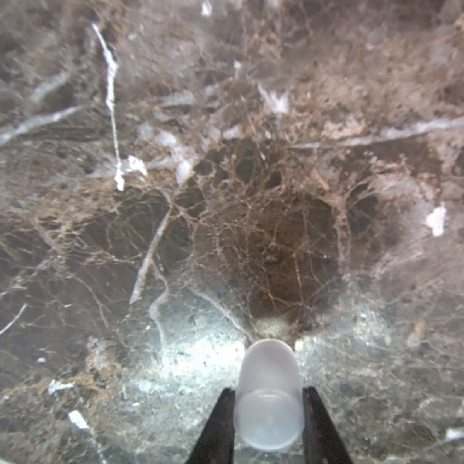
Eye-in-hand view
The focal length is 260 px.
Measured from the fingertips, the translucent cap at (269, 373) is 0.3 cm away.
